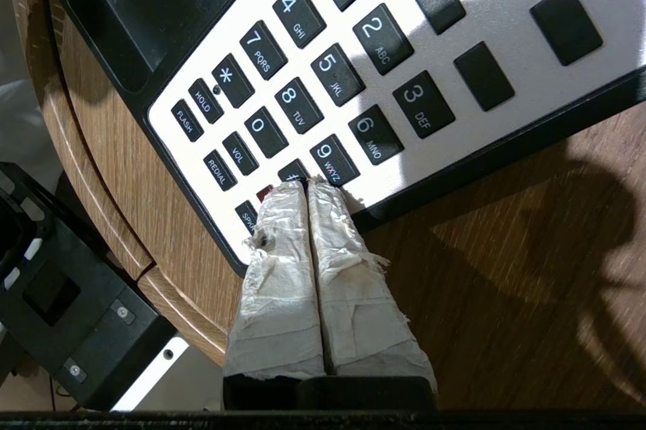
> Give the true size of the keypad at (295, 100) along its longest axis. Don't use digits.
Fifteen millimetres.
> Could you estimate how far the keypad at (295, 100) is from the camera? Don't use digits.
One hundred twenty-one millimetres.
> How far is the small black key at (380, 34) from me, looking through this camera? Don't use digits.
One hundred three millimetres.
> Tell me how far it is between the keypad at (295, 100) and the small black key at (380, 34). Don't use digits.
Thirty-one millimetres.
